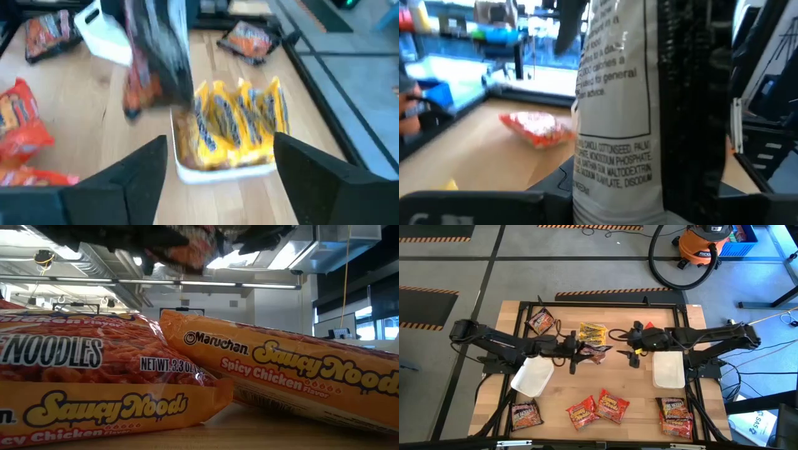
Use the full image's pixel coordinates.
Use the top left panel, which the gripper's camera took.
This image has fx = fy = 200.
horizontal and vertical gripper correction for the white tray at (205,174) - left by 0.1 cm, down by 13.6 cm
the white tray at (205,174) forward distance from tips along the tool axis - 15.1 cm
